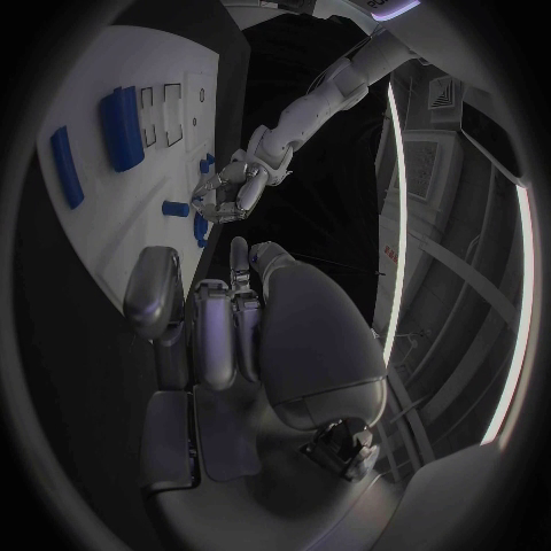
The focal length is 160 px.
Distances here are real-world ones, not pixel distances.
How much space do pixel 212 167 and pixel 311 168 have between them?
0.70m

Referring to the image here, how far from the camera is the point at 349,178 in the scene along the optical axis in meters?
0.91

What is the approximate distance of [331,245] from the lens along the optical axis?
905mm

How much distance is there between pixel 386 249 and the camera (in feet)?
8.20

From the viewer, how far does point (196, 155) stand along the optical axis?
9.74 inches

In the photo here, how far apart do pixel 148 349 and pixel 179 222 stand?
17.8 cm

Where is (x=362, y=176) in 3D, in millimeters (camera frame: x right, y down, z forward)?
(675, -586, 942)

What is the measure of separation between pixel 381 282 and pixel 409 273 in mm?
568

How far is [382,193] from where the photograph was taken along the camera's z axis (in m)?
2.62

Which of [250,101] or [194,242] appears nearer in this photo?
[194,242]

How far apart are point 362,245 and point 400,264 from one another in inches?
32.75

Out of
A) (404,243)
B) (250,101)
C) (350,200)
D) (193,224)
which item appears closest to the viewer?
(193,224)

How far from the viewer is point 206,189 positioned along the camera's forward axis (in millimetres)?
274

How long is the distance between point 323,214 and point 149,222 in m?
0.90

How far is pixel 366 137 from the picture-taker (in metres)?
0.92

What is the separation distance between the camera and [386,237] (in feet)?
8.26

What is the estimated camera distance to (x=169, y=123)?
0.13 m

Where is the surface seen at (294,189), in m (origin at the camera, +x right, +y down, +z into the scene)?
(0.137, -0.395, 0.842)

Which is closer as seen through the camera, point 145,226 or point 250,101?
point 145,226

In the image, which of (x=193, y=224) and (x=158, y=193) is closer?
(x=158, y=193)

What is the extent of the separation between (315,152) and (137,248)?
3.366 feet

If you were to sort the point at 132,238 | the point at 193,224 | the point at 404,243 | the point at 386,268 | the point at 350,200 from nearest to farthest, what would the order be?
the point at 132,238 < the point at 193,224 < the point at 350,200 < the point at 404,243 < the point at 386,268

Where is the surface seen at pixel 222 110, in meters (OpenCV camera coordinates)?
(-0.132, -0.359, 0.319)
